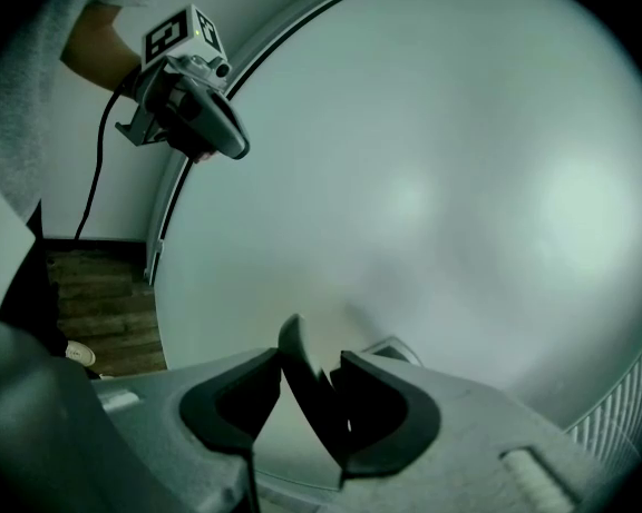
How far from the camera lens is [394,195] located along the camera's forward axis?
15.4 centimetres

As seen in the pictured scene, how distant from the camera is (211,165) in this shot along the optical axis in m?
0.366

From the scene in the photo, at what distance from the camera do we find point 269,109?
0.866 ft

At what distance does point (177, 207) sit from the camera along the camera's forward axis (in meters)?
0.487

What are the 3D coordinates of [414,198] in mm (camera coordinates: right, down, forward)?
(87, -55, 145)

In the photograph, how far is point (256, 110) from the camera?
28.6 cm

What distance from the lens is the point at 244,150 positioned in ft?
0.483

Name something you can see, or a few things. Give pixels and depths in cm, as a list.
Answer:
- lever handle (305, 393): 8.6 cm

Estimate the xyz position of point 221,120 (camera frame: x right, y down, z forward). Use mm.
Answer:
(-86, -122, 112)

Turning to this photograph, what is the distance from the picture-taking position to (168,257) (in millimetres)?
513

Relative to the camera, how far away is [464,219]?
0.122m
